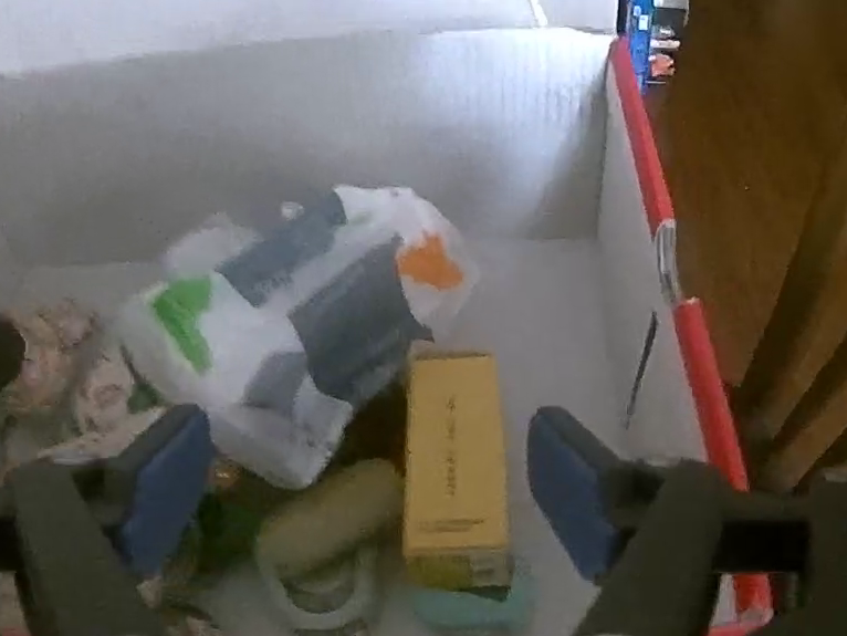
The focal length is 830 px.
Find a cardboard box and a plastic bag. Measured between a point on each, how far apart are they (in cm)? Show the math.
Cardboard box: pixel (456, 441), depth ~ 24.2 cm
Plastic bag: pixel (283, 336), depth ~ 24.0 cm
Difference in the image plane ~ 6.0 cm
Depth difference = 24.2 - 24.0 = 0.2 cm
Total distance = sqrt(difference in the image plane**2 + depth difference**2) = sqrt(6.0**2 + 0.2**2) = 6.0 cm
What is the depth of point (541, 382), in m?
0.313
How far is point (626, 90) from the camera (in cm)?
26.7
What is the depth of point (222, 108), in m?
0.317
